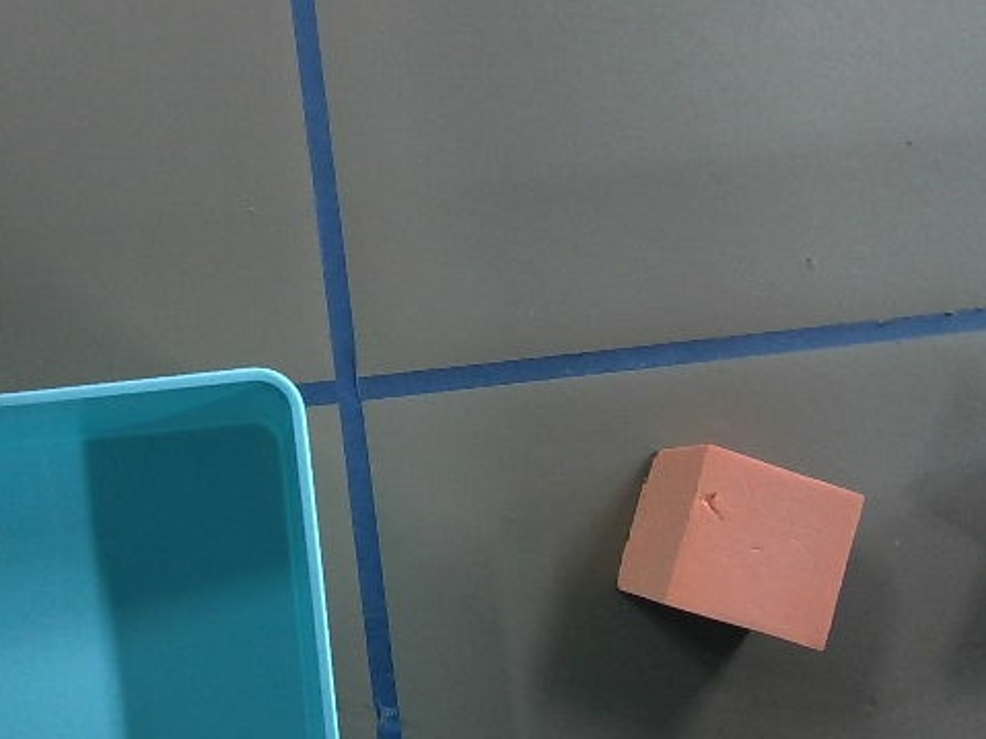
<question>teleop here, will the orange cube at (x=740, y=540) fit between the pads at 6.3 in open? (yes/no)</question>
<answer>Yes.</answer>
